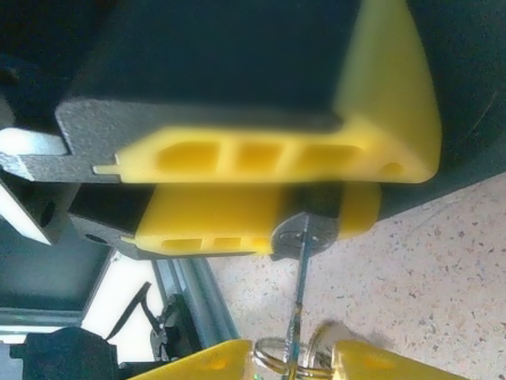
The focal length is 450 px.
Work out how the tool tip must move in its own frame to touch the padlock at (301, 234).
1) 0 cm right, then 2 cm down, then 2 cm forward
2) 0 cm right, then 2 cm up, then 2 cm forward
2) 0 cm right, then 2 cm up, then 2 cm forward
